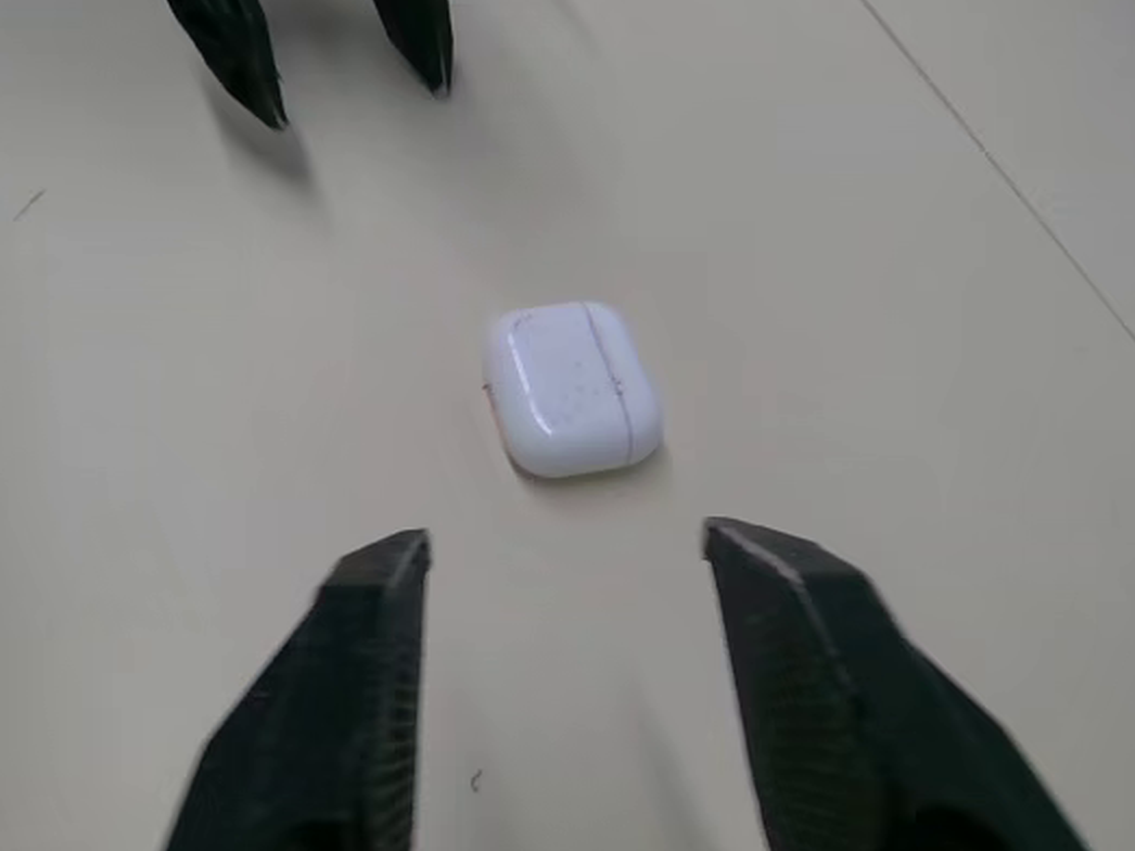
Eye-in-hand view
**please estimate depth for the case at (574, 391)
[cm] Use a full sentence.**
Relative to the camera, the case at (574, 391) sits at a depth of 23.0 cm.

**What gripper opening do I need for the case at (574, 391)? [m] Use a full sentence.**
The real-world width of the case at (574, 391) is close to 0.042 m.

